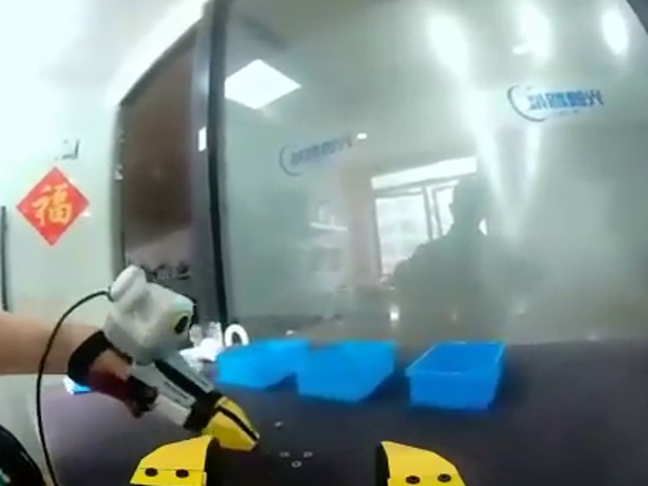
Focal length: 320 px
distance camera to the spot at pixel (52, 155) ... 133.7 cm
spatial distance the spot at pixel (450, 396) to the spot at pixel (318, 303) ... 54.1 cm
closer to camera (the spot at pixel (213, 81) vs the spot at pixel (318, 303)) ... the spot at pixel (318, 303)
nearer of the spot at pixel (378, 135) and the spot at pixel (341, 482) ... the spot at pixel (341, 482)
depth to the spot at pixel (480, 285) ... 63.0 cm
